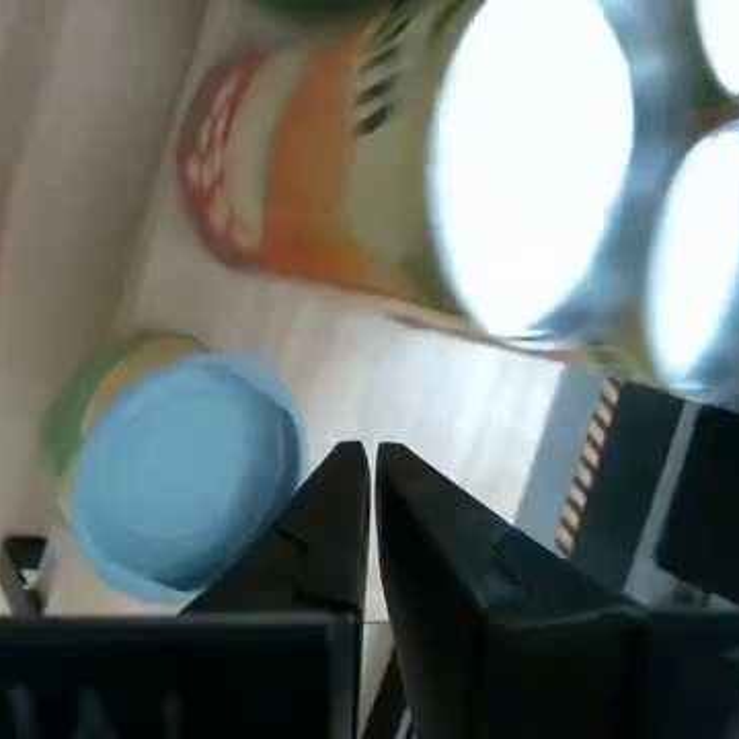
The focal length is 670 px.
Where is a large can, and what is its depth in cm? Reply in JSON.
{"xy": [428, 161], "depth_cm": 10.4}
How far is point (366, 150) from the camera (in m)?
0.115
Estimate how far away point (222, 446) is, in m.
0.166
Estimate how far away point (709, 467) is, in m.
2.178
